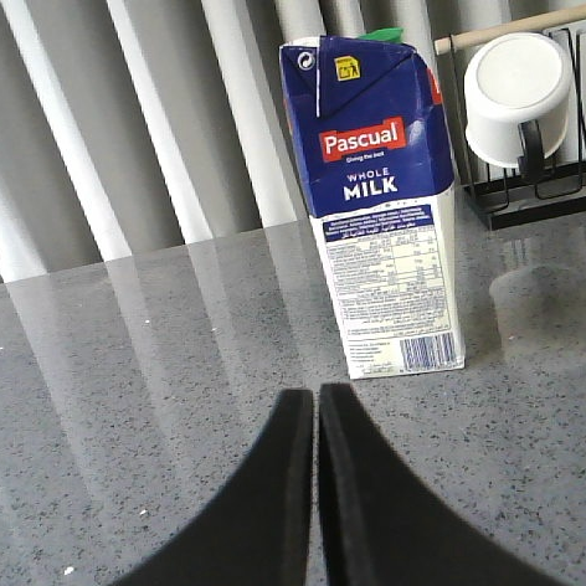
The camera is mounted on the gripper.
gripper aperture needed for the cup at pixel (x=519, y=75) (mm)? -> Around 87 mm, I'd say.
